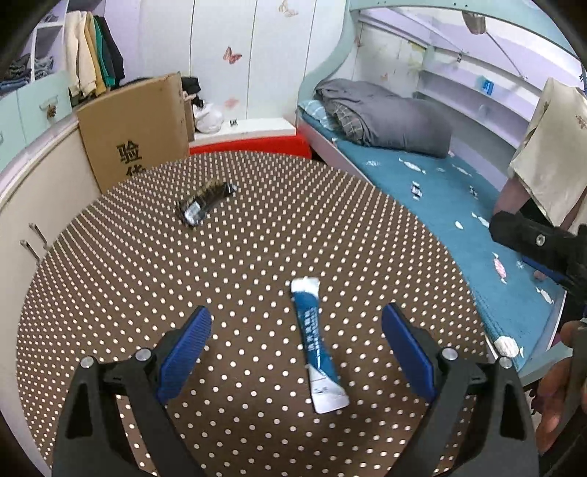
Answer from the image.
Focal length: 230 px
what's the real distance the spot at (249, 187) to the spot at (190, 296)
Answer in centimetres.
16.8 cm
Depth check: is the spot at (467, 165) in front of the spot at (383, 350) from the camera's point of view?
no
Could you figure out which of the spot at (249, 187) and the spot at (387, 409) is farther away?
the spot at (249, 187)
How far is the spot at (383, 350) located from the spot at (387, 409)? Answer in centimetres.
5.1 cm
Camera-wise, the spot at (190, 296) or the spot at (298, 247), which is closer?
the spot at (190, 296)
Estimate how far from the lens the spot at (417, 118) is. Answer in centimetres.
110.8 cm
